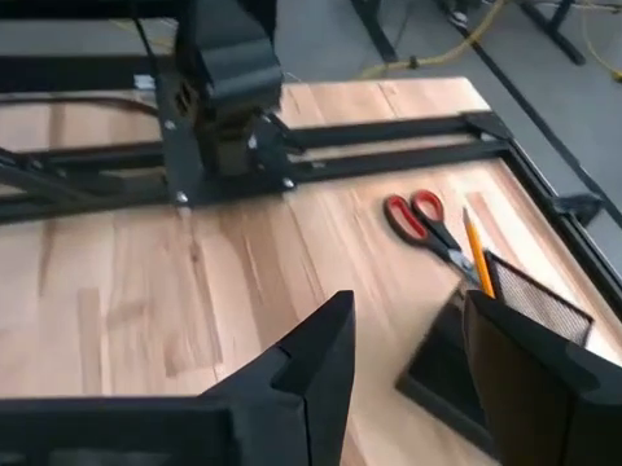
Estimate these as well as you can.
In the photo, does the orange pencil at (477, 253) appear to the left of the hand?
no

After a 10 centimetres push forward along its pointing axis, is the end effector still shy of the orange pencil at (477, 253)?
yes

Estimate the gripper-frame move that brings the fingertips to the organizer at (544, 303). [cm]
right by 12.6 centimetres / down by 11.5 centimetres / forward by 20.3 centimetres

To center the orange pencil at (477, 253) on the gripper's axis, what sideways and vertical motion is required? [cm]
right by 6.8 centimetres / down by 7.2 centimetres

